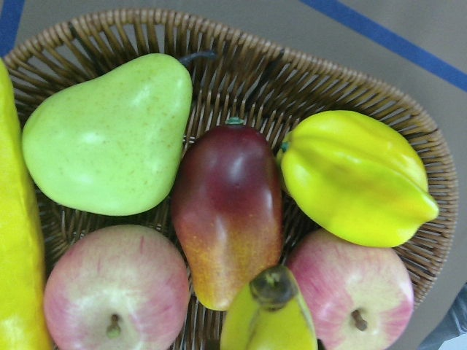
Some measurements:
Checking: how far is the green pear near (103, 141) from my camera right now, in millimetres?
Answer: 151 mm.
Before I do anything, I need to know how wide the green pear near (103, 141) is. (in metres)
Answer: 0.080 m.
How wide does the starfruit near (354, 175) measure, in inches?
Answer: 3.6 in.
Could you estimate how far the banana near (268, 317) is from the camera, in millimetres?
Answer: 119 mm.
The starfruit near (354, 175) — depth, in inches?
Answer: 7.1 in.
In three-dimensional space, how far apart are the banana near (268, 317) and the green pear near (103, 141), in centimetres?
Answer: 10.2 cm.
